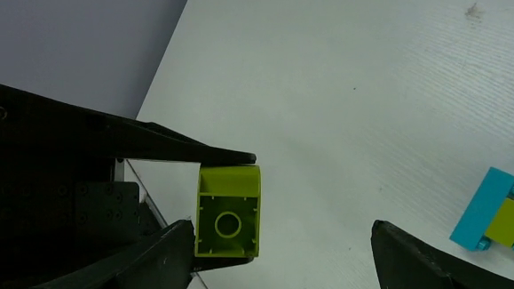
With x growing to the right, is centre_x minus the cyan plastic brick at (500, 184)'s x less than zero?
yes

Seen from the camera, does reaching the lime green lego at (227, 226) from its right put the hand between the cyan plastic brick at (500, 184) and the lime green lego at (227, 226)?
yes

